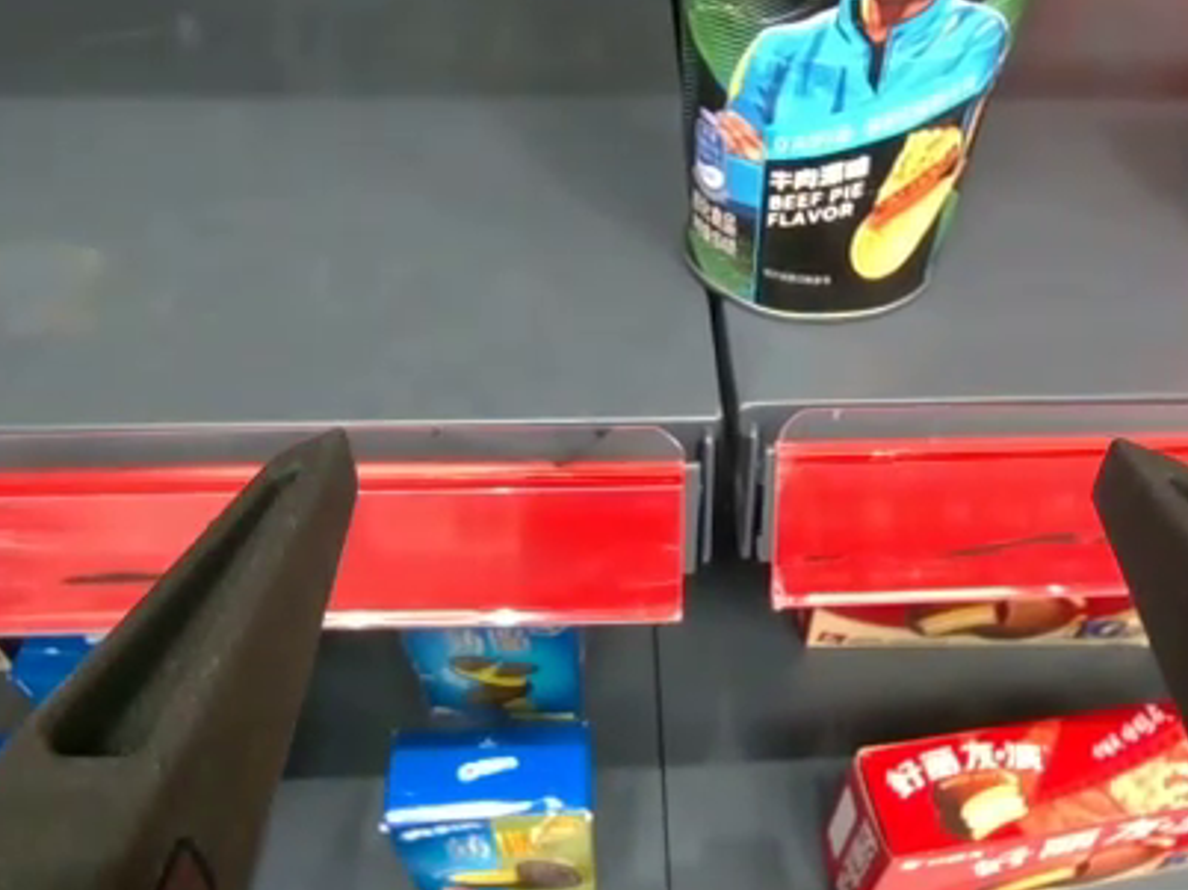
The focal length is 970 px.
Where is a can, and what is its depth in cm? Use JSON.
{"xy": [840, 54], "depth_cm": 18.3}
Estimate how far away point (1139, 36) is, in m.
0.31
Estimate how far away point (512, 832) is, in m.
0.45
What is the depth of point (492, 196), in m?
0.26
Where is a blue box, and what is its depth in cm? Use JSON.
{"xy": [486, 826], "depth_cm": 43.8}
